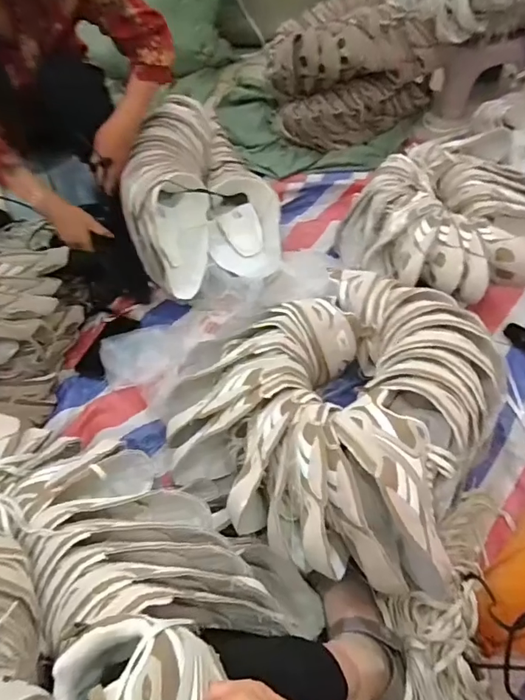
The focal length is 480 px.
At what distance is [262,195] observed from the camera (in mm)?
1080

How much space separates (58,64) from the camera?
979 mm

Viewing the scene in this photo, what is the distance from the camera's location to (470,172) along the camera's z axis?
1.092 metres

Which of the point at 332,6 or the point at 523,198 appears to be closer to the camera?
the point at 523,198

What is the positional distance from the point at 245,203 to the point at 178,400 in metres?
0.542

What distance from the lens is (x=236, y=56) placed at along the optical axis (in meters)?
1.749

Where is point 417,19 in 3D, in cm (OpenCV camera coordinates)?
(39.6, -84.3, 122.2)

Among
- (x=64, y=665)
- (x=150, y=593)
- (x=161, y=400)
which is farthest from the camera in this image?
(x=161, y=400)

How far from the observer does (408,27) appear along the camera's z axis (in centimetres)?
122.6

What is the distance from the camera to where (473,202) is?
1.051 m

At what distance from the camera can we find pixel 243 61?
176.3 centimetres

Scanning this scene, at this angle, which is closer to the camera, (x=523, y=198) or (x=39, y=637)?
(x=39, y=637)

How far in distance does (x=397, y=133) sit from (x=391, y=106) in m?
0.076

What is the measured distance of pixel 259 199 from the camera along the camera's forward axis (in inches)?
43.11

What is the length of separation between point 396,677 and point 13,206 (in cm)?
127.0

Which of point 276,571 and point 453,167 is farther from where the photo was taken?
point 453,167

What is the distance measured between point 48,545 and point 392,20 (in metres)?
1.378

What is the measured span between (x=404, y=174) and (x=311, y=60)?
0.404 meters

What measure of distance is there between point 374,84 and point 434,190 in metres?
0.411

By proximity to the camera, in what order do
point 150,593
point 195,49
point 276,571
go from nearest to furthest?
1. point 150,593
2. point 276,571
3. point 195,49

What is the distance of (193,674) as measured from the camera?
37.4 cm

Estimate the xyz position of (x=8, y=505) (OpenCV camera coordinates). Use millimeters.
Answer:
(-291, 179, 551)

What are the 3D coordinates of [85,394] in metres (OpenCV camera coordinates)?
(-0.353, 0.089, 0.956)
